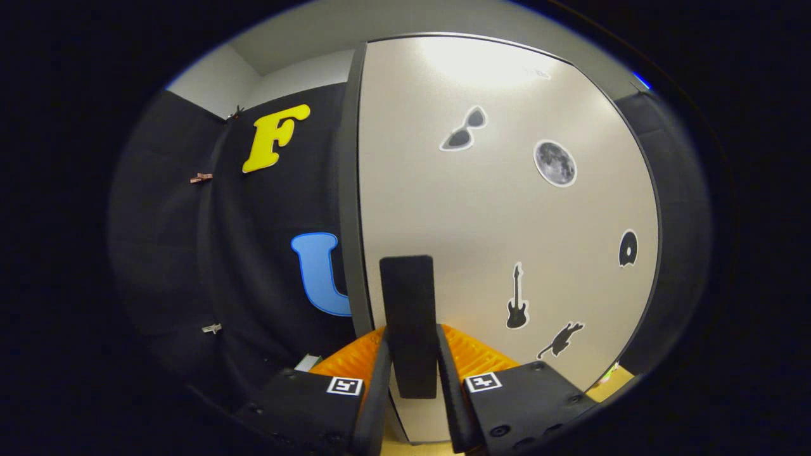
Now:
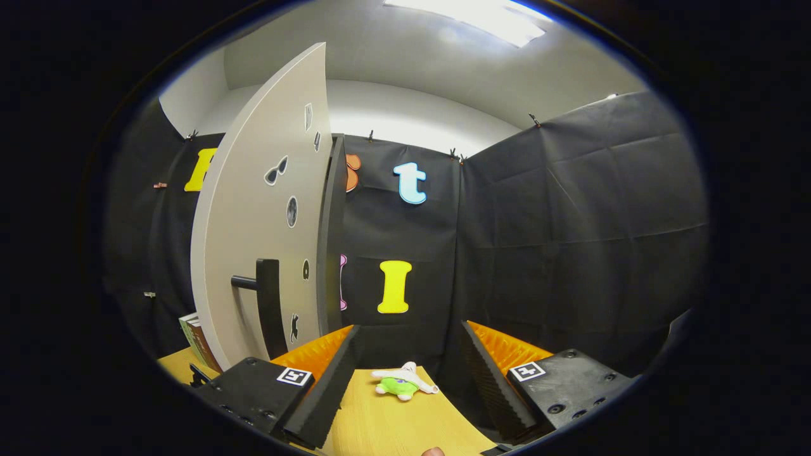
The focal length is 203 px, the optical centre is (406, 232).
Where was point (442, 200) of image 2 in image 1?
hidden
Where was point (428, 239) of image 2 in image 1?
hidden
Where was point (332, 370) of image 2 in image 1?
on the gripper
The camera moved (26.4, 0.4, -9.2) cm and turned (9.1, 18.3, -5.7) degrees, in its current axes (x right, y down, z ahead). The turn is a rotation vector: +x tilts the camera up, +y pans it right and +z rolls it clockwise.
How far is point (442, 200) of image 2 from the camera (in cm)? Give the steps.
In image 1: hidden, so can't triangulate
Depth by eye ≈ 113.0 cm
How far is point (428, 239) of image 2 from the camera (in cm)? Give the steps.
In image 1: hidden, so can't triangulate
Depth by eye ≈ 107.4 cm
